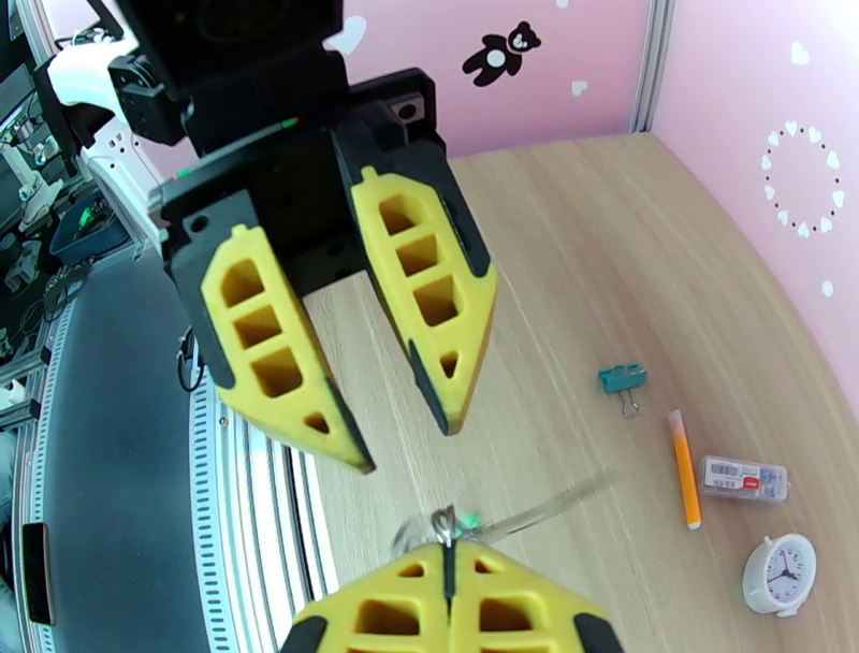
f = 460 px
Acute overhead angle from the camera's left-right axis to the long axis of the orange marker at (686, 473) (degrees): 90°
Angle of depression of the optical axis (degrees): 55°
